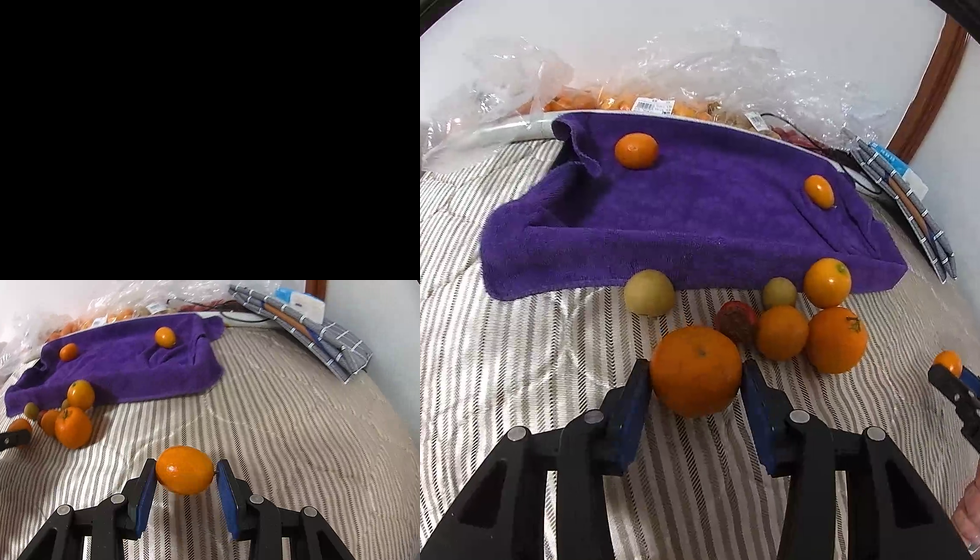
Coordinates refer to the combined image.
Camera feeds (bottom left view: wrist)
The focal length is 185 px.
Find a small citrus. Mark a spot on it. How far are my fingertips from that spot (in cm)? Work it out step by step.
Where the fingertips would meet: at (188, 468), depth: about 12.9 cm
Small citrus: at (184, 469), depth: about 10.0 cm
Ahead = object depth - fingertip depth = 10.0 - 12.9 = -2.9 cm
Right of the fingertips: about -0.2 cm
Down from the fingertips: about -0.7 cm
Distance = sqrt(ahead^2 + right^2 + down^2) = sqrt((-2.9)^2 + (-0.2)^2 + (-0.7)^2) = 3.0 cm
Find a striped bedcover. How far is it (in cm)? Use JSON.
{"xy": [289, 423], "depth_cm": 17.0}
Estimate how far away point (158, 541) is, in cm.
11.0
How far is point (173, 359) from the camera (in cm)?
25.3
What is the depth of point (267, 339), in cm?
30.8
